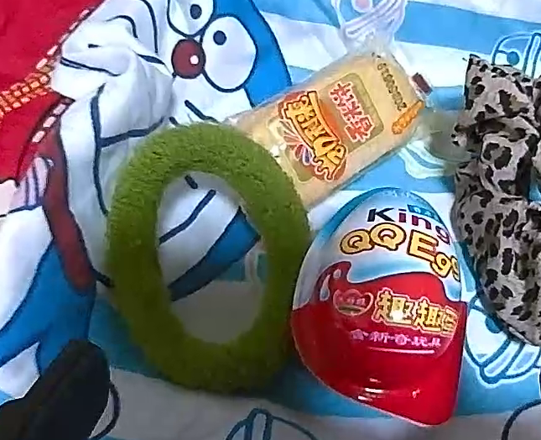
Q1. Camera-to-point (348, 33) range? I need it in inches. Digits only.
A1. 9

Q2. Range to point (403, 235)? I need it in inches. Digits only.
A2. 6

Q3. the depth at point (241, 364)? I need it in inches. Digits only.
A3. 6

Q4. Point (196, 369) and point (304, 275): distance? I need it in inches. Digits only.
A4. 2

Q5. Can you measure point (403, 235) to point (1, 260)? I need it in inches. Digits only.
A5. 5

Q6. Point (196, 369) is how far from the camera? I need it in inches. Digits only.
A6. 6

Q7. Depth of point (304, 275) from the viewer? I need it in inches. Digits only.
A7. 6

Q8. What depth would a depth sensor at the camera report for point (384, 221)? I need it in inches. Digits only.
A8. 6

